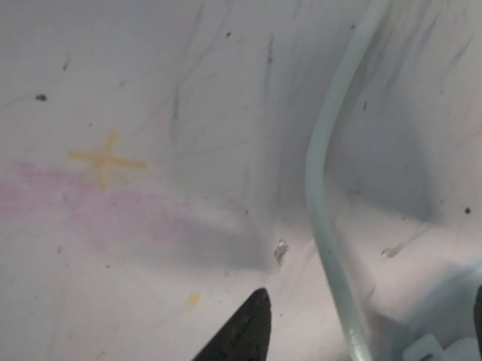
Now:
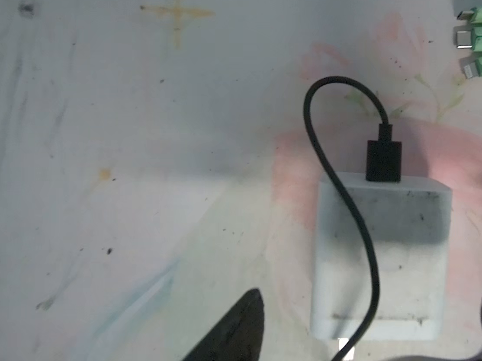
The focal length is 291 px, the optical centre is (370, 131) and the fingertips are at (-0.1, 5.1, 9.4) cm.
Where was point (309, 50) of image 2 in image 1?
out of view
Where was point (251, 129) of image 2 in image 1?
out of view
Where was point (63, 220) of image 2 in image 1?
[433, 165]
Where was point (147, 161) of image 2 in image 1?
out of view
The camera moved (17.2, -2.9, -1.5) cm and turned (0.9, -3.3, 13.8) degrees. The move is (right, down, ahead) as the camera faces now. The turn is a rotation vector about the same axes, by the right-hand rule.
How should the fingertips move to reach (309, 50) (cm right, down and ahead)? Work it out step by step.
In image 1: out of view, so can't triangulate
Estimated depth: about 13.9 cm
Right of the camera: about -2.9 cm
Down from the camera: about -3.7 cm
Offset = (right, down, depth) - fingertips = (-2.9, -3.7, 13.9) - (-0.1, 5.1, 9.4) = (-2.8, -8.8, 4.5) cm
Is that point where the fingertips would close? no
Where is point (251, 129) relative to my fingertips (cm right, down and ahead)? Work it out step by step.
In image 1: out of view, so can't triangulate
Estimated depth: about 13.7 cm
Right of the camera = (x - centre x) * depth / focal length = (251 - 370) * 13.7 / 291 = -5.6 cm
Down from the camera = (y - centre y) * depth / focal length = (129 - 131) * 13.7 / 291 = -0.1 cm
Offset = (right, down, depth) - fingertips = (-5.6, -0.1, 13.7) - (-0.1, 5.1, 9.4) = (-5.5, -5.2, 4.3) cm
Is that point where the fingertips would close? no
